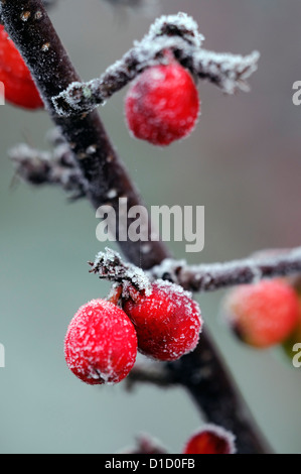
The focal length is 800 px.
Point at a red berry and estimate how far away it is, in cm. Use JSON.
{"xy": [162, 104], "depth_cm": 11.4}
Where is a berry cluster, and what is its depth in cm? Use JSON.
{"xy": [131, 332], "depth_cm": 9.8}
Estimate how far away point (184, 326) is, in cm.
10.5
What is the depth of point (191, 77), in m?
0.117
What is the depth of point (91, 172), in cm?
12.4
